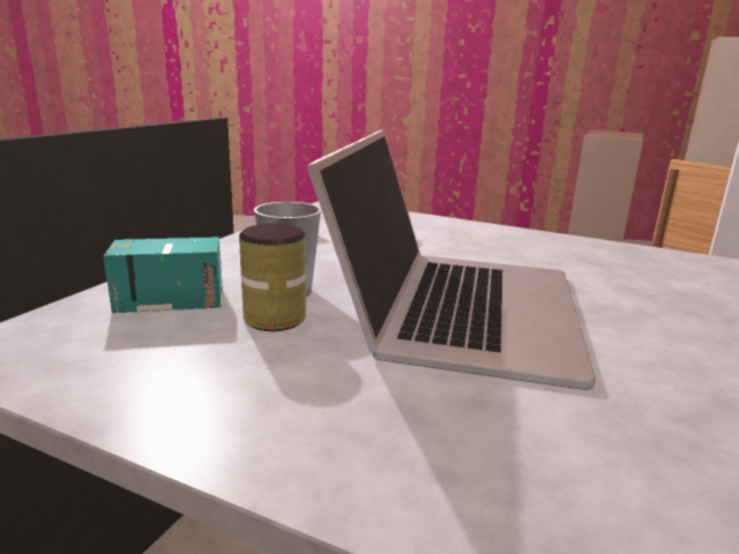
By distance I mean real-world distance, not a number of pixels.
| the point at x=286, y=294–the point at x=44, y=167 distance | 0.585 metres |
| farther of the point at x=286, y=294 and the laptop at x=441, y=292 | The laptop at x=441, y=292 |
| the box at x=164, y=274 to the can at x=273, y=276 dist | 0.149 metres |
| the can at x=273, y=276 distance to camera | 0.609 metres |
